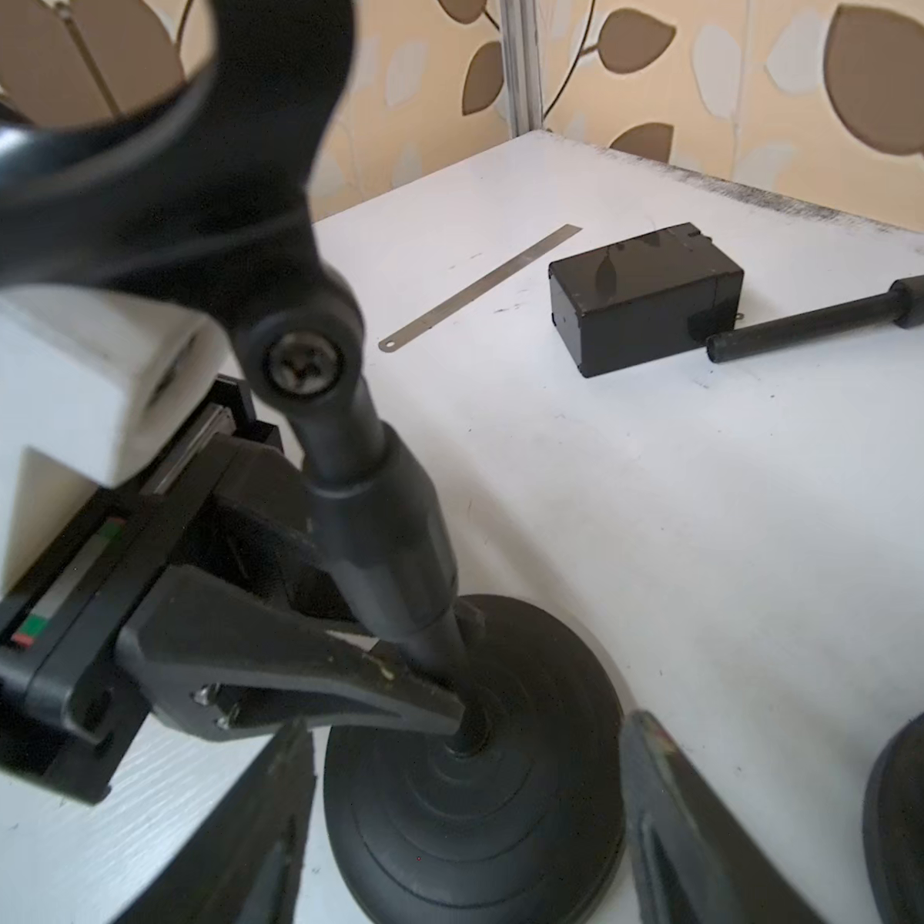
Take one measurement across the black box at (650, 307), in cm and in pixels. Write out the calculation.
Physical size: about 7.8 cm
Edge pixels: (632, 238), (664, 357)
Size in pixels = sqrt((664 - 632)^2 + (357 - 238)^2) = 123 px
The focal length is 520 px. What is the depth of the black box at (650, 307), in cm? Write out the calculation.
Depth = focal length * physical size / size in pixels = 520 * 7.8 / 123 = 33.0 cm
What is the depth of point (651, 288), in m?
0.309
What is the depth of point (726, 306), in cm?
31.8
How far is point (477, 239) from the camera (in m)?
0.499
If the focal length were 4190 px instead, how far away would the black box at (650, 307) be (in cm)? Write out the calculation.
Depth = focal length * physical size / size in pixels = 4190 * 7.8 / 123 = 265.7 cm
